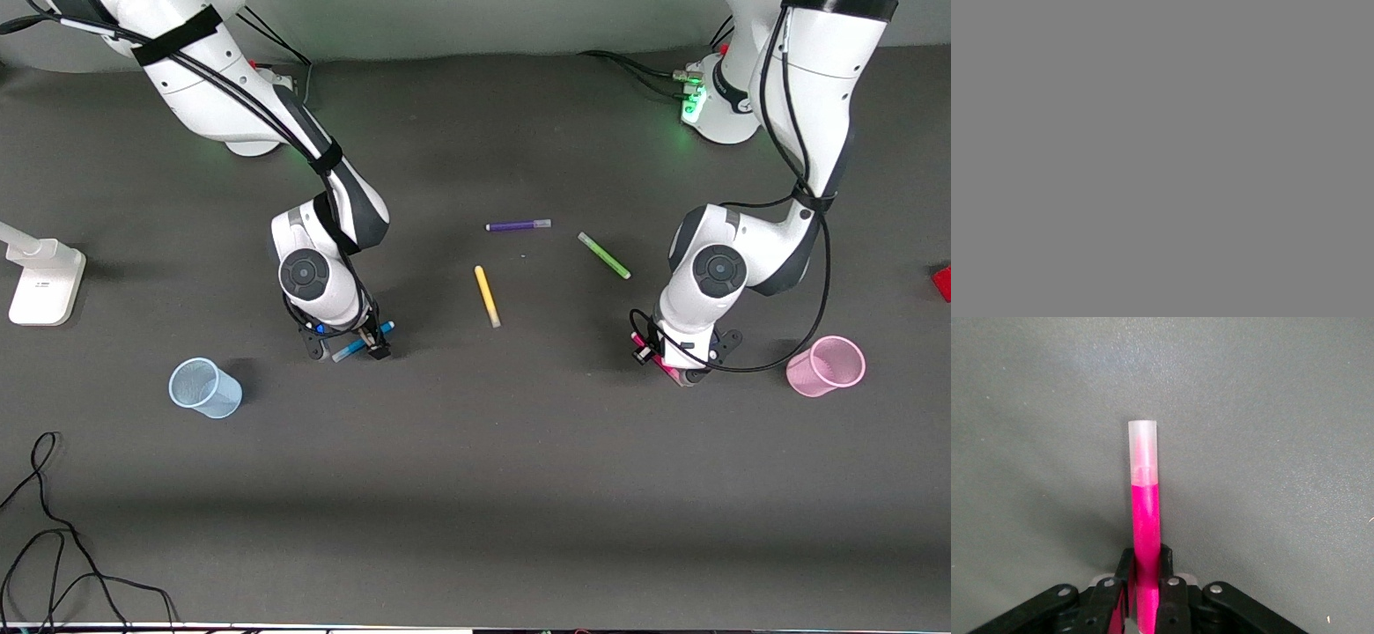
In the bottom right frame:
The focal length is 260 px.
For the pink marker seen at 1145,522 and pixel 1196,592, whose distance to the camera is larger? pink marker seen at 1145,522
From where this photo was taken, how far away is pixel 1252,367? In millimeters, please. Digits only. 142
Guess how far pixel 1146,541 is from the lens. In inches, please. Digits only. 5.7
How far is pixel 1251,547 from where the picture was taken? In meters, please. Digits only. 0.159
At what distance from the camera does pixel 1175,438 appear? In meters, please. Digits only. 0.148
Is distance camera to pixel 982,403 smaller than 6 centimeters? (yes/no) No.
